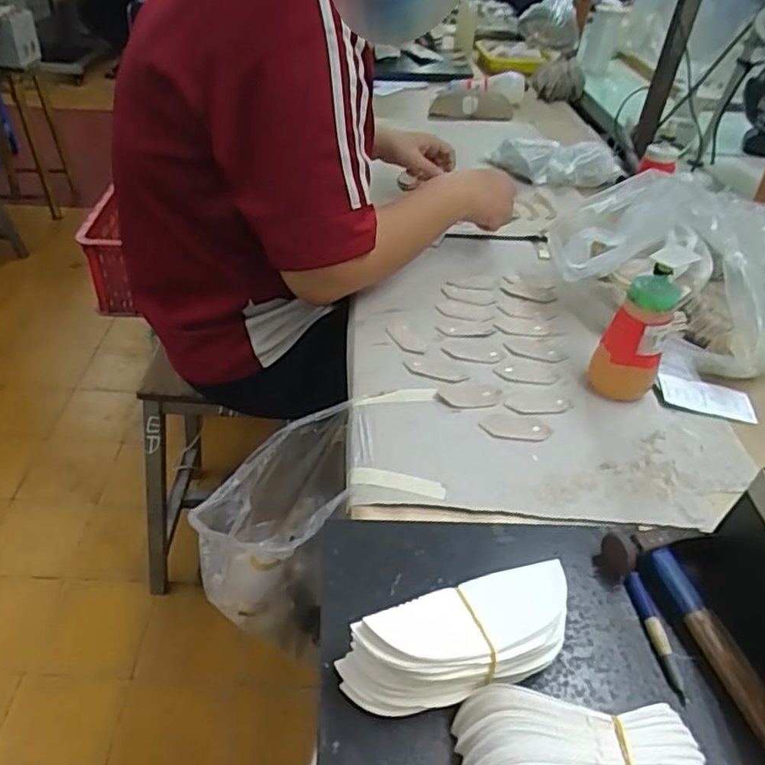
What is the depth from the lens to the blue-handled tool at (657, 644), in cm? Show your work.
Edges: (629, 574), (685, 700)
Actual size parallel to the image plane: about 9.6 cm
Size in pixels = sqrt((685 - 629)^2 + (700 - 574)^2) = 138 px
Focal length: about 620 px
Distance from the camera = focal length * actual size / size in pixels = 620 * 9.6 / 138 = 43.1 cm
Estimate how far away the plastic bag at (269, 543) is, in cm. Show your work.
Edges: (346, 402), (294, 655)
Actual size parallel to the image plane: about 28.5 cm
Size in pixels = sqrt((346 - 294)^2 + (655 - 402)^2) = 258 px
Distance from the camera = focal length * actual size / size in pixels = 620 * 28.5 / 258 = 68.5 cm
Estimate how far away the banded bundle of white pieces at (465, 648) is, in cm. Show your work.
Edges: (338, 677), (567, 600)
Actual size parallel to the image plane: about 15.2 cm
Size in pixels = sqrt((567 - 338)^2 + (677 - 600)^2) = 242 px
Distance from the camera = focal length * actual size / size in pixels = 620 * 15.2 / 242 = 38.9 cm
